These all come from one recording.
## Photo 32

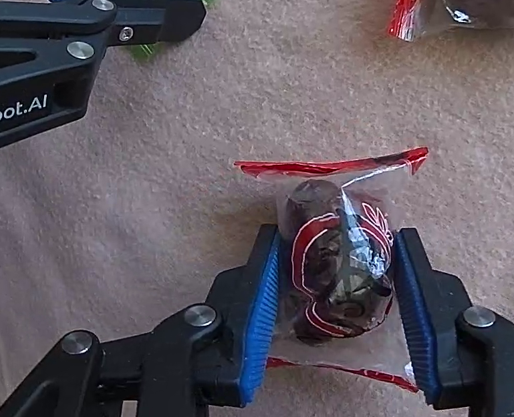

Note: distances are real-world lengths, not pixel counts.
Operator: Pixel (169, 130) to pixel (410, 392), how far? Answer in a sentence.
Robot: The real-world distance between pixel (169, 130) and pixel (410, 392) is approximately 12.2 centimeters.
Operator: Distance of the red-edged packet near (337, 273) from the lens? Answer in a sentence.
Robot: The distance from the camera to the red-edged packet near (337, 273) is 9.7 centimeters.
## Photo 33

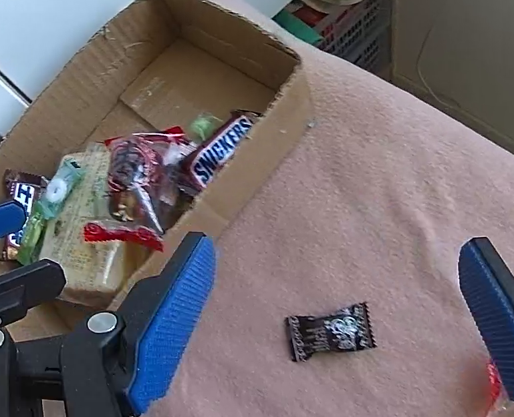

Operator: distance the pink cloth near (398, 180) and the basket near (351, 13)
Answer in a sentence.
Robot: The Euclidean distance from the pink cloth near (398, 180) to the basket near (351, 13) measures 54.2 centimeters.
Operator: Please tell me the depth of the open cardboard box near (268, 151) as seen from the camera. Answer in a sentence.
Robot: The camera sees the open cardboard box near (268, 151) at a depth of 24.9 centimeters.
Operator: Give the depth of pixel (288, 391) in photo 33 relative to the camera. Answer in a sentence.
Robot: Pixel (288, 391) in photo 33 has a depth from the camera of 22.9 centimeters.
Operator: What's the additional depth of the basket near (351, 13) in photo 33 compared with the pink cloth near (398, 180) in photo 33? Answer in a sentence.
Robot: Along the optical axis, the basket near (351, 13) in photo 33 lies beyond the pink cloth near (398, 180) in photo 33 by 42.1 centimeters.
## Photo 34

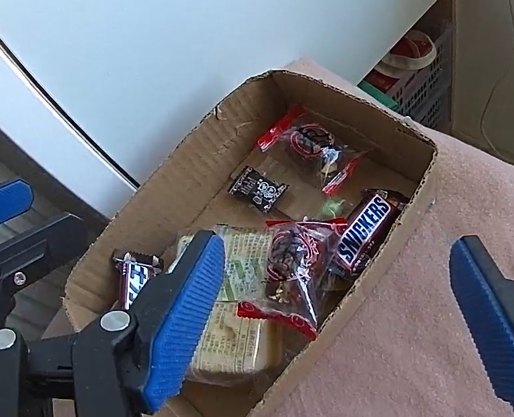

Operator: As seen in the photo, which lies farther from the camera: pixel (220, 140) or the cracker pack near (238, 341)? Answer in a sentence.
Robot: Comparing the cracker pack near (238, 341) and pixel (220, 140), the more distant object is pixel (220, 140).
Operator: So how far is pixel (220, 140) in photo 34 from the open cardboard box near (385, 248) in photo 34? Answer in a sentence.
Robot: As the crow flies, pixel (220, 140) in photo 34 to the open cardboard box near (385, 248) in photo 34 is 16.8 centimeters.
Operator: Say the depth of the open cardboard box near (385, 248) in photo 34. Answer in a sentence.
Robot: The z-distance from the camera to the open cardboard box near (385, 248) in photo 34 is 22.6 centimeters.
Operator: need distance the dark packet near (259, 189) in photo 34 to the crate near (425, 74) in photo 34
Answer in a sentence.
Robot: The distance from the dark packet near (259, 189) in photo 34 to the crate near (425, 74) in photo 34 is 54.2 centimeters.
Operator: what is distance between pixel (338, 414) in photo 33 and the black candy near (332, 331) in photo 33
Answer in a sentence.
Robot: The black candy near (332, 331) in photo 33 lies at a distance from pixel (338, 414) in photo 33 of about 5.2 centimeters.
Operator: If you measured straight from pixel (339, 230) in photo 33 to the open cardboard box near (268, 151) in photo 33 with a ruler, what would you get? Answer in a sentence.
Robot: The 3D distance between pixel (339, 230) in photo 33 and the open cardboard box near (268, 151) in photo 33 comes to 6.5 centimeters.
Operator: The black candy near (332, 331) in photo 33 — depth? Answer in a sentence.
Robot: The distance from the camera to the black candy near (332, 331) in photo 33 comes out to 22.6 centimeters.
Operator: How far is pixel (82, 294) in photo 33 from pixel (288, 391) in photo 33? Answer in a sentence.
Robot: A string stretched from pixel (82, 294) in photo 33 to pixel (288, 391) in photo 33 would measure 13.7 centimeters.
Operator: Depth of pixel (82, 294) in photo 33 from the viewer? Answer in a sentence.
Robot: Relative to the camera, pixel (82, 294) in photo 33 sits at a depth of 24.2 centimeters.
